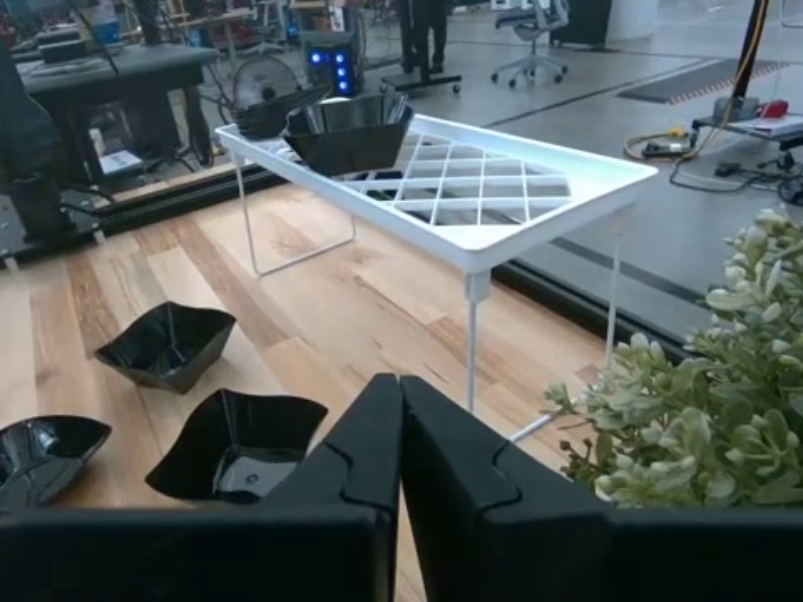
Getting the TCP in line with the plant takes 8 centimeters right and 1 centimeter down.
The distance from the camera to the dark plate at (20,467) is 35 centimeters.
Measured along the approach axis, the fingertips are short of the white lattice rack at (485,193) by 22 centimeters.
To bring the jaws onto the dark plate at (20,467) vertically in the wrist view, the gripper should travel 17 centimeters down.
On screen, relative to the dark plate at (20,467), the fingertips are higher.
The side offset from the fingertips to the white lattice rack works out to 7 centimeters right.
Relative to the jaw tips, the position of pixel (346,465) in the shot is lower.
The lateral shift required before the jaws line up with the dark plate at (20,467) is 22 centimeters left.
